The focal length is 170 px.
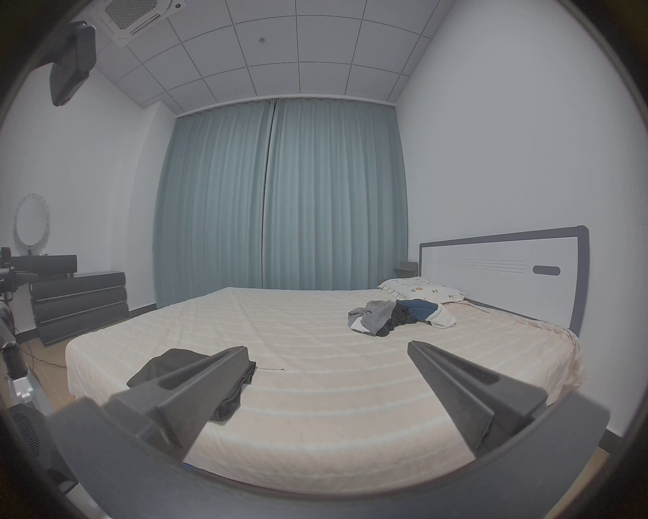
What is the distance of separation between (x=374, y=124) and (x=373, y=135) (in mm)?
190

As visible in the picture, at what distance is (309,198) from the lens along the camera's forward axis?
1907 millimetres

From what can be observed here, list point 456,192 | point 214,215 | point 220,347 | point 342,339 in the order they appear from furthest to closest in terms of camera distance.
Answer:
point 214,215 → point 456,192 → point 342,339 → point 220,347

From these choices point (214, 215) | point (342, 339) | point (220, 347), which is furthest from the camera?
point (214, 215)

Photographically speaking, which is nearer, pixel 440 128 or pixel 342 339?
pixel 342 339

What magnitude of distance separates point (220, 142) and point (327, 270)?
2181 mm

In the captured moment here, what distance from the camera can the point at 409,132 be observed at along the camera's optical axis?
1688mm

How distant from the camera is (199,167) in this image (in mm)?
1820

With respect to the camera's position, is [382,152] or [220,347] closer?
[220,347]

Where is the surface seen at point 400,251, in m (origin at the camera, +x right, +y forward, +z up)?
(0.924, 1.995, 0.102)

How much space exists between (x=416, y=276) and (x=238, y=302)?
1.702 metres

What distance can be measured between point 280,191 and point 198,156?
1.340 m

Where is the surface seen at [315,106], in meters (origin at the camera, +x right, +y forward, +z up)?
(-0.111, 1.882, 2.054)

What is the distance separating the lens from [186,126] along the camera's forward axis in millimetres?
1786

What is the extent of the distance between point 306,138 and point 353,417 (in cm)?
244.1

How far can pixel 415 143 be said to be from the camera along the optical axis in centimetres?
161.3

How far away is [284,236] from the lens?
1905 mm

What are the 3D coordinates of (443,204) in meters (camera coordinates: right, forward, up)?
(1.042, 1.296, 0.479)

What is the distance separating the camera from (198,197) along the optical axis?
1830 millimetres

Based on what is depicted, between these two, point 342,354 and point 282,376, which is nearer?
point 282,376

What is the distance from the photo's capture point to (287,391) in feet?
1.175

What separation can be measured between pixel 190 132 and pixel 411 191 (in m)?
3.133

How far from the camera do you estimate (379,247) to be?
1985 millimetres
